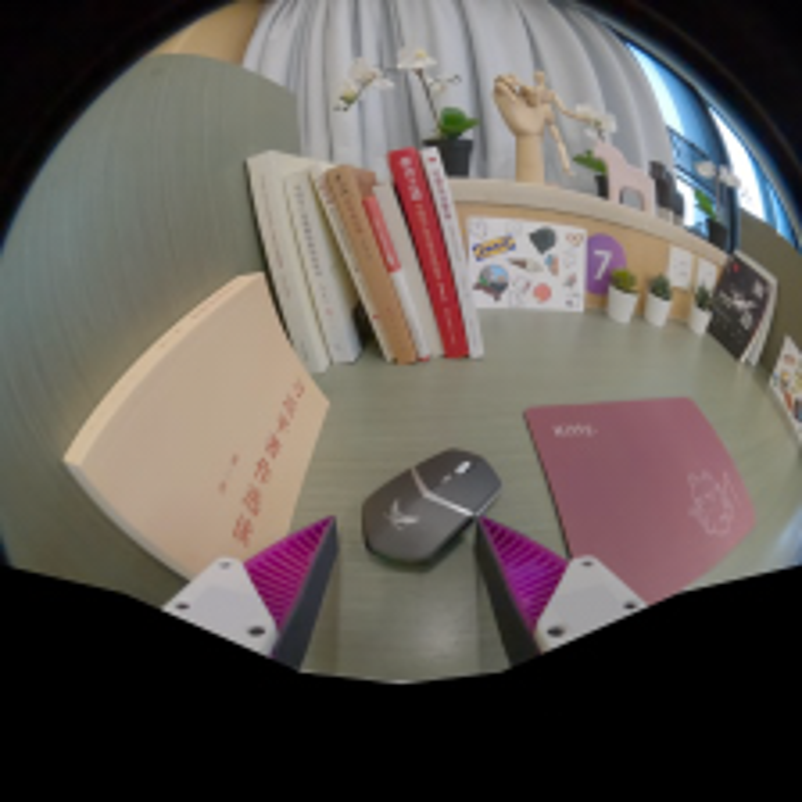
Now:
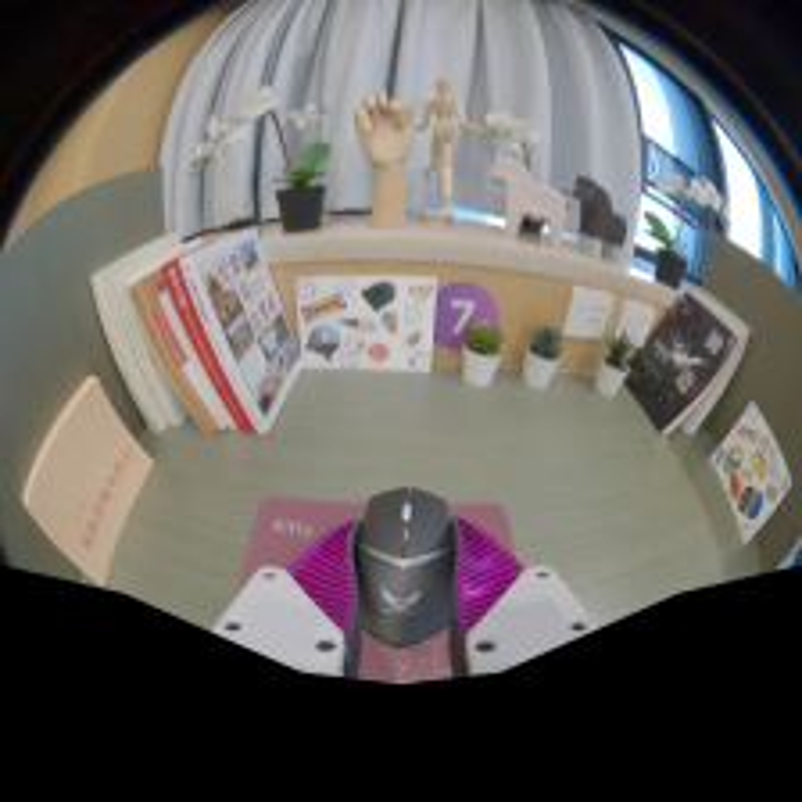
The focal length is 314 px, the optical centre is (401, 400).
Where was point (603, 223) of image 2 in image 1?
[672, 198]
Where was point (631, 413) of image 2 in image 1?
[717, 347]
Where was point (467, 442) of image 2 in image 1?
[644, 358]
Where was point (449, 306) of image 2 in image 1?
[593, 254]
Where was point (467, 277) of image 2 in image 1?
[605, 230]
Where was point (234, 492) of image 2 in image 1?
[482, 411]
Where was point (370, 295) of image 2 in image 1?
[536, 238]
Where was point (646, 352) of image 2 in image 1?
[714, 301]
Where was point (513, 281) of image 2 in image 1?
[634, 237]
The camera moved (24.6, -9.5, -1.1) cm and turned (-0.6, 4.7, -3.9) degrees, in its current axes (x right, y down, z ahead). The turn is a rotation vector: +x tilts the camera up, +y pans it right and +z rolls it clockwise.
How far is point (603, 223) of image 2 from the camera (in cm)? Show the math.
Same point in image 1: (672, 198)
Lens distortion: too large to triangulate
Estimated depth ≈ 41.4 cm
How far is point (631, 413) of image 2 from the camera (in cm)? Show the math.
Same point in image 1: (717, 347)
Lens distortion: too large to triangulate
Estimated depth ≈ 44.3 cm
